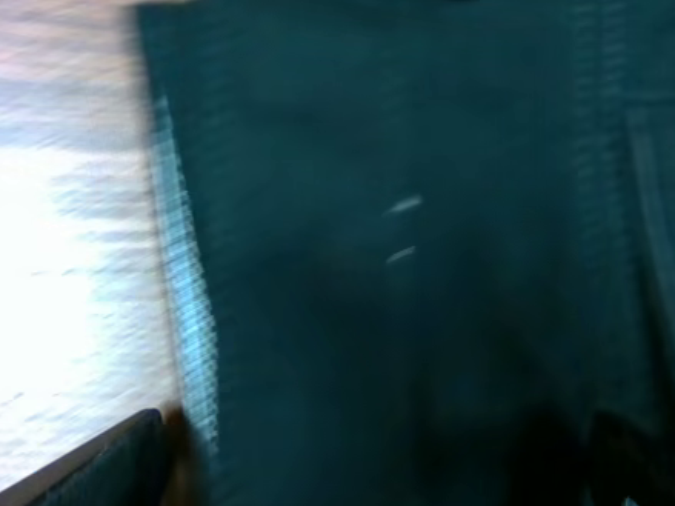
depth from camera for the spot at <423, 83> ~4.5 inches
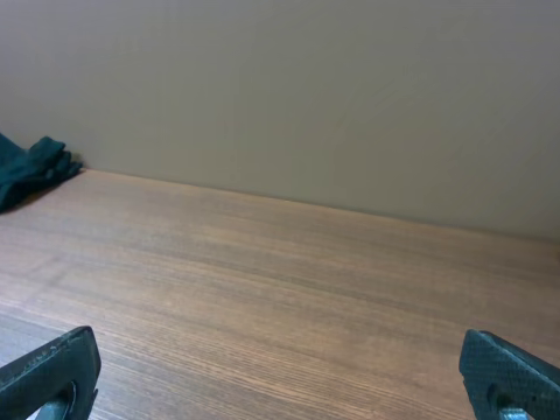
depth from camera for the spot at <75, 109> ~28.2 inches
